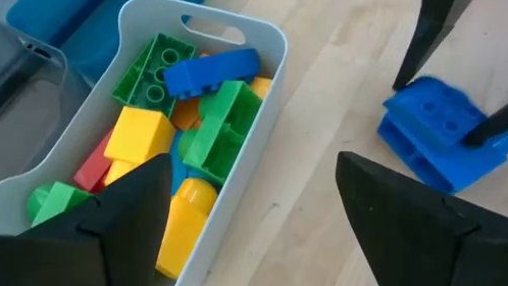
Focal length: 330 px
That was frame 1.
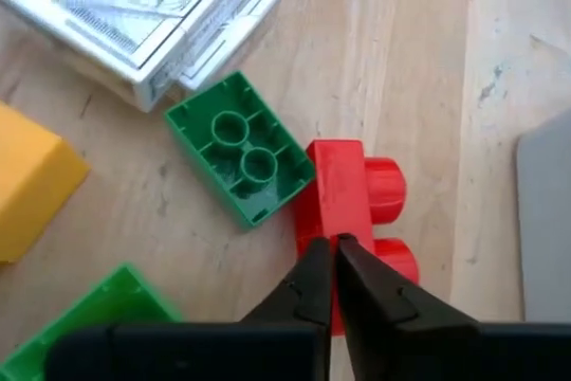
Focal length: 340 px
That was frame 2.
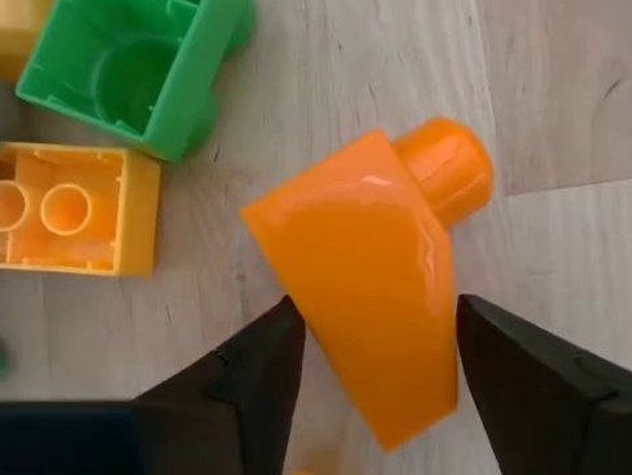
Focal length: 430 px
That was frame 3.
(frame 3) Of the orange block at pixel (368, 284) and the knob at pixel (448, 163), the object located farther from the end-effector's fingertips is the knob.
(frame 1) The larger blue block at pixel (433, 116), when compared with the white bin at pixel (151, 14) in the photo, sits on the right.
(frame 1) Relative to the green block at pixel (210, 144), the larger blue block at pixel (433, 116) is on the right in the image.
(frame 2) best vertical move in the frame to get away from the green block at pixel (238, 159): down
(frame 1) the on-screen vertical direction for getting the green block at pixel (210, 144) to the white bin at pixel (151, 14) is up
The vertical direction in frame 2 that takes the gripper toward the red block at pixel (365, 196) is up.
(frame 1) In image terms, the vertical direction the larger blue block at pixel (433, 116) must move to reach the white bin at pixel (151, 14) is up.
